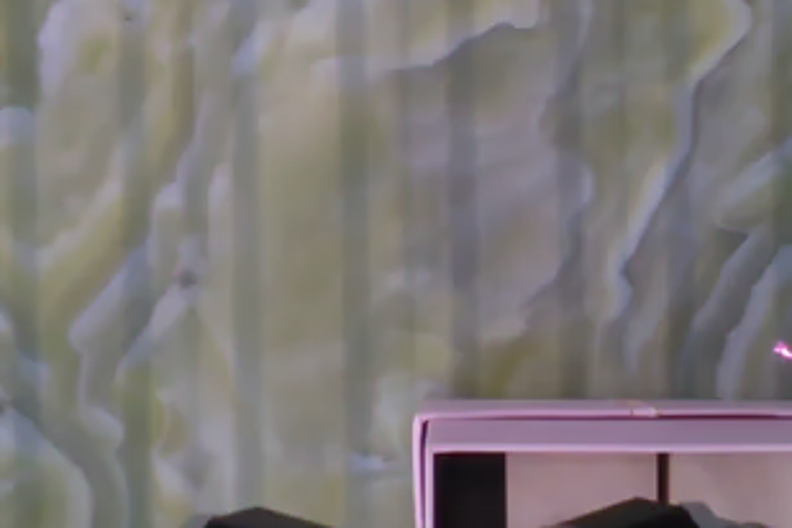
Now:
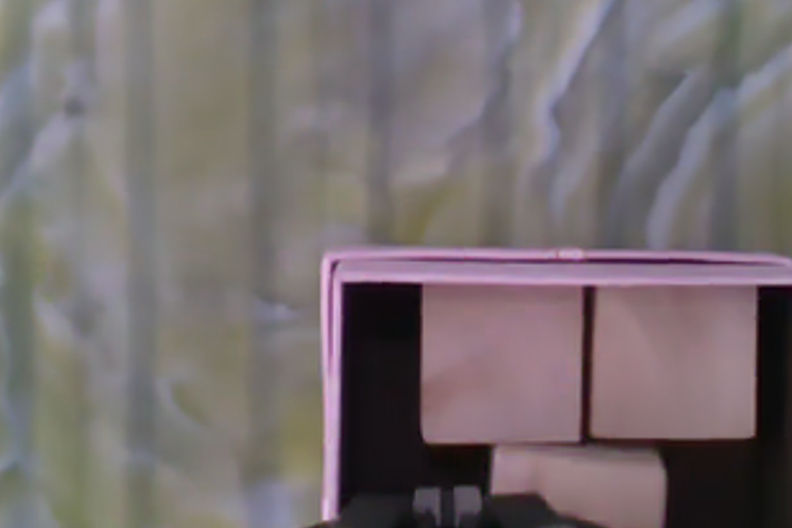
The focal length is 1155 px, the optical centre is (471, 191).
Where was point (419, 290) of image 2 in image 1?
[503, 459]
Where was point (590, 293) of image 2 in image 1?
[665, 455]
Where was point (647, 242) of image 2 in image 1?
[717, 391]
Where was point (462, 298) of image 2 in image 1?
[543, 464]
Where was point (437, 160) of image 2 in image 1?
[517, 318]
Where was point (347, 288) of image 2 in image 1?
[437, 458]
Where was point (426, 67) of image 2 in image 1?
[505, 234]
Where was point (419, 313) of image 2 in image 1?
[505, 477]
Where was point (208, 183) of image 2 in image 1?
[308, 345]
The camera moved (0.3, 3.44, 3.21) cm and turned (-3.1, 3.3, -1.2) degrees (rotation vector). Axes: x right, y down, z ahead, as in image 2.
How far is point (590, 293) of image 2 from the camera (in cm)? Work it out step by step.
In image 1: (665, 455)
Lens distortion: small
Corrected for the turn = (665, 455) rotated by (3.1, -3.3, 1.2) degrees = (591, 391)
Parallax in y = 391 − 293 = 98 px
Pixels from centre = 391 − 191 = 200 px
Depth = (focal length × move down − pixels from centre × move ahead) ÷ parallax = (1155 × 3.44 − 200 × 3.21) ÷ 98 = (3973.2 − 642) ÷ 98 = 3331.2 ÷ 98 = 34.0 cm
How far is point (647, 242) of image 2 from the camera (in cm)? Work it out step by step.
In image 1: (717, 391)
Lens distortion: small
Corrected for the turn = (717, 391) rotated by (3.1, -3.3, 1.2) degrees = (643, 330)
Parallax in y = 330 − 242 = 88 px
Pixels from centre = 330 − 191 = 139 px
Depth = (focal length × move down − pixels from centre × move ahead) ÷ parallax = (1155 × 3.44 − 139 × 3.21) ÷ 88 = (3973.2 − 446.19) ÷ 88 = 3527.01 ÷ 88 = 40.1 cm
